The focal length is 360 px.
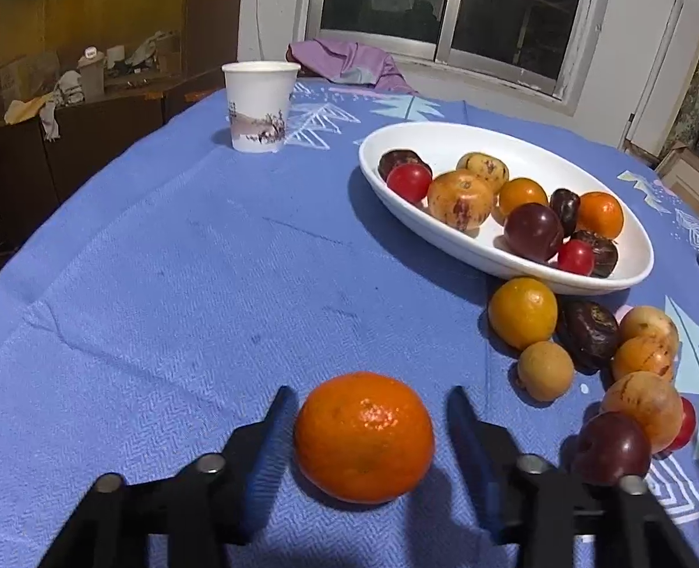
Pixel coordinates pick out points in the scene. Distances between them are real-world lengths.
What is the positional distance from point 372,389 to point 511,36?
1.612 m

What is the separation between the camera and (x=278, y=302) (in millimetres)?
182

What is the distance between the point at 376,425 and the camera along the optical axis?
9.7cm

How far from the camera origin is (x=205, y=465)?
0.237 feet

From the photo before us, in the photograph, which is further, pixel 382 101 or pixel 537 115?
pixel 537 115

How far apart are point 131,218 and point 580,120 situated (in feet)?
5.290

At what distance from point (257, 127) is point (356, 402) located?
11.14 inches

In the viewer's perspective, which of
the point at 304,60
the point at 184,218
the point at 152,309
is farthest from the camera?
the point at 304,60

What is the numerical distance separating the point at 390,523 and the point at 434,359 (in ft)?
0.267

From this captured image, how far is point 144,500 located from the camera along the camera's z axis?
0.064 meters

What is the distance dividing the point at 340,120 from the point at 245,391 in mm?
367

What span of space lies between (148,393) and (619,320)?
0.287 m

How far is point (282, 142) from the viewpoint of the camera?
33.0 centimetres

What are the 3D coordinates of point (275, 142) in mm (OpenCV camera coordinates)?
(-72, -136, 321)

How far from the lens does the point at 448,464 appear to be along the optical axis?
12.6 cm

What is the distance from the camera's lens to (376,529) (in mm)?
105

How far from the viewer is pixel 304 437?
10.4 cm

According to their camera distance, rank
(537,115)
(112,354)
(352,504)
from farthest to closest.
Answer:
(537,115), (112,354), (352,504)

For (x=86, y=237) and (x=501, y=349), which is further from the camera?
(x=86, y=237)

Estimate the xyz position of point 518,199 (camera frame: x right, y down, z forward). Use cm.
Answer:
(12.2, -6.3, 23.5)

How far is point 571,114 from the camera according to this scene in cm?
117.2

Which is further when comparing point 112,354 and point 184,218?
point 184,218

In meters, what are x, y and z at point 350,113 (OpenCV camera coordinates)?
(-0.001, -0.226, 0.436)
